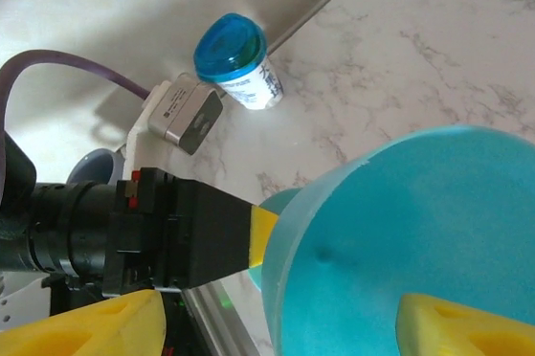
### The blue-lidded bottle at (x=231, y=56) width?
11.7 cm

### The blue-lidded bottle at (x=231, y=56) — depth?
46.1 cm

